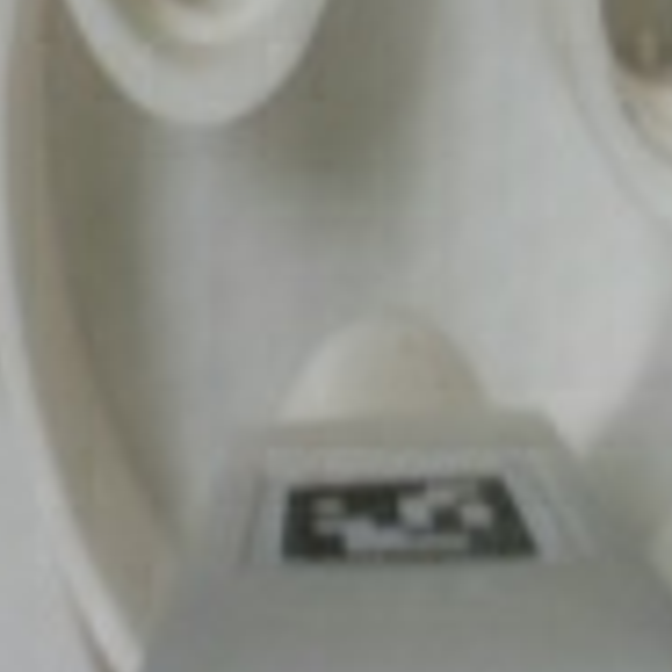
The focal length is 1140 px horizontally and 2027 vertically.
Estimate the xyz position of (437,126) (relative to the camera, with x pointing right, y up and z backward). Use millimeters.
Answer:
(13, 15, -149)

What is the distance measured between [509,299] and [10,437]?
65 millimetres

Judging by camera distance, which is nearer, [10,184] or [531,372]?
[10,184]

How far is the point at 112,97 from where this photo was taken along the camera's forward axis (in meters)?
0.146

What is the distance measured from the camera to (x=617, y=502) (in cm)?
15.7

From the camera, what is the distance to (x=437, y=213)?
15.1cm

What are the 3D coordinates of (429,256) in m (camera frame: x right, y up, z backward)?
(0.013, 0.006, -0.152)

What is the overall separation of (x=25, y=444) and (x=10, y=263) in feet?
0.040

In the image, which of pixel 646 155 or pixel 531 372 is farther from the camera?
pixel 531 372

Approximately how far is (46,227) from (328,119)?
37mm

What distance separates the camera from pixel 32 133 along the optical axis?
13.8cm

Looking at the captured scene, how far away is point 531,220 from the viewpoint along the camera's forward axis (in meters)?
0.151

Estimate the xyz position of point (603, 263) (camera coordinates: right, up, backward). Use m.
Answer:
(0.036, 0.005, -0.152)

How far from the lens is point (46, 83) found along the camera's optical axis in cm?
14.2

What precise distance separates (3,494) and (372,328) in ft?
0.159

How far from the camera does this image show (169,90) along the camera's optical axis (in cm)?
12.7

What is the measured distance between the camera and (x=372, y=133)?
0.149 meters

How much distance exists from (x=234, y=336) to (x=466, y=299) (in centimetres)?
3.1

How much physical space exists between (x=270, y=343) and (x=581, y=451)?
4.3 centimetres

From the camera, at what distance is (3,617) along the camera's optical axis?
0.453 feet
